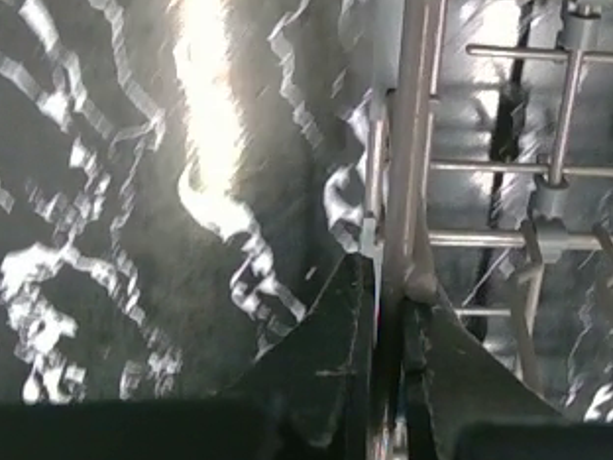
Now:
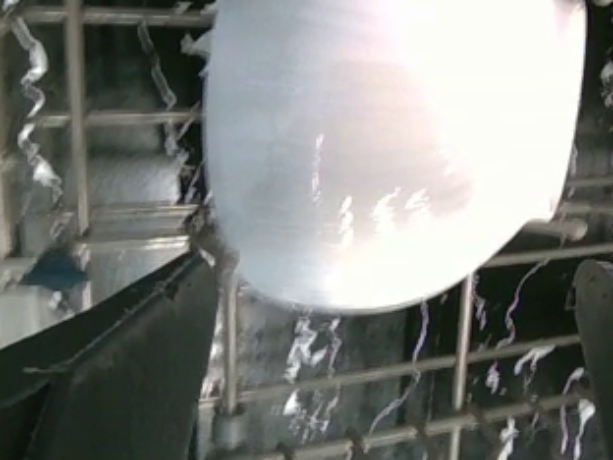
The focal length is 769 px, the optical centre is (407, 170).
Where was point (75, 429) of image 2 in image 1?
on the gripper
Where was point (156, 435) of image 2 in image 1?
on the gripper
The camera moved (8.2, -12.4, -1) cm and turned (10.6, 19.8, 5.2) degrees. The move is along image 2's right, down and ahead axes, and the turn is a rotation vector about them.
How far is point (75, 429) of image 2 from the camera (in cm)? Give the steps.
Same point in image 1: it moves with the camera, so can't triangulate
Depth: about 8.3 cm
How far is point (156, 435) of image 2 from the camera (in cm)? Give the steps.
Same point in image 1: it moves with the camera, so can't triangulate
Depth: about 11.1 cm
